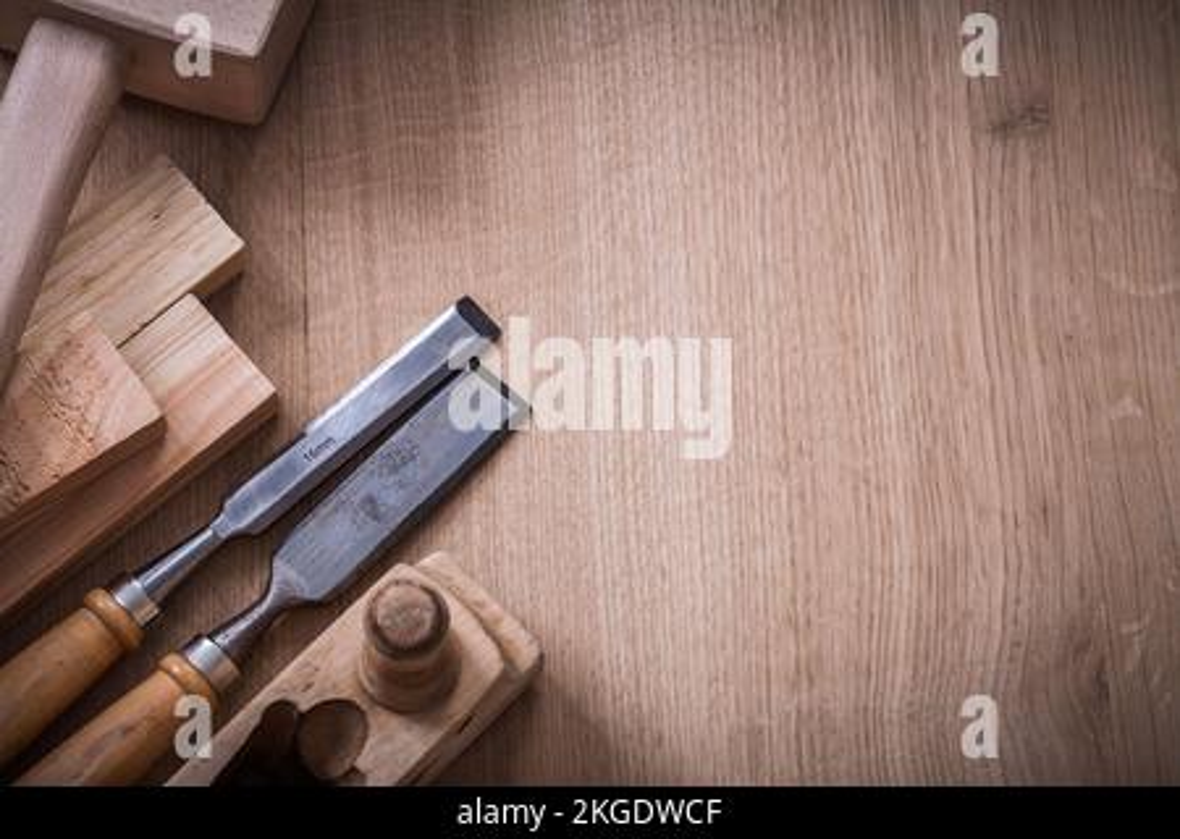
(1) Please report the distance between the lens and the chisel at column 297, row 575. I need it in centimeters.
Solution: 64.9cm.
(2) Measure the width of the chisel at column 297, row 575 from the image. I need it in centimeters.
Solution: 2.2cm.
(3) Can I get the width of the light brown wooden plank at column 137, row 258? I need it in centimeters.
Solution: 4.1cm.
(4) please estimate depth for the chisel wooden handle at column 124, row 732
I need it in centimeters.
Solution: 61.6cm.
